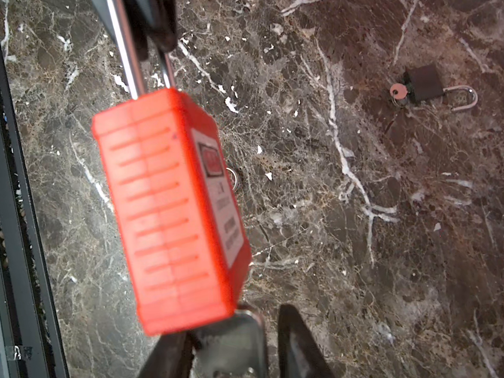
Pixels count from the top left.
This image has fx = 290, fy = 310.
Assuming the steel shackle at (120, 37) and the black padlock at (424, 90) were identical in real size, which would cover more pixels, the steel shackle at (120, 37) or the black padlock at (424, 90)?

the steel shackle

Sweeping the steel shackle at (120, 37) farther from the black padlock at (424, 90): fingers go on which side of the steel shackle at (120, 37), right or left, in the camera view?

right

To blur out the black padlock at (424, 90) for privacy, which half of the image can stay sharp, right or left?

left

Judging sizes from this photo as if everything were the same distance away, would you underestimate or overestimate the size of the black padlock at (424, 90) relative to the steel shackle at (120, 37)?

underestimate

